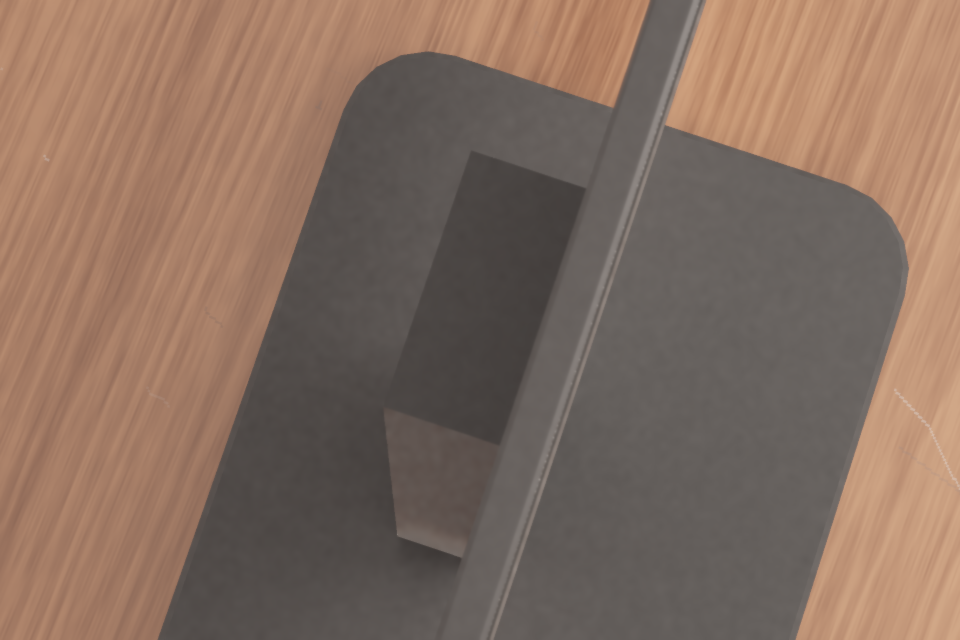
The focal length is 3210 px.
Compute the depth of the spot at pixel column 58, row 366 in camera coordinates.
Answer:
92.0 centimeters
How far do you reckon the spot at pixel column 669, row 167 is from the spot at pixel column 544, row 114?
Answer:
3.9 centimeters
I'm wondering how far the spot at pixel column 7, row 334 is from the spot at pixel column 102, row 463.
Answer:
4.7 centimeters
How distant is the spot at pixel column 756, row 190 from the spot at pixel column 426, row 121?
Answer:
9.7 centimeters
How far back from the lens is the spot at pixel column 7, row 334?
Answer:
92.2 centimeters
How far is the spot at pixel column 669, row 167 from where the picture was taken?
Answer:
92.2 centimeters
The spot at pixel column 544, row 114 — depth?
Answer:
92.4 centimeters
The spot at pixel column 426, row 121 is how far from the camera?
Answer:
92.3 centimeters
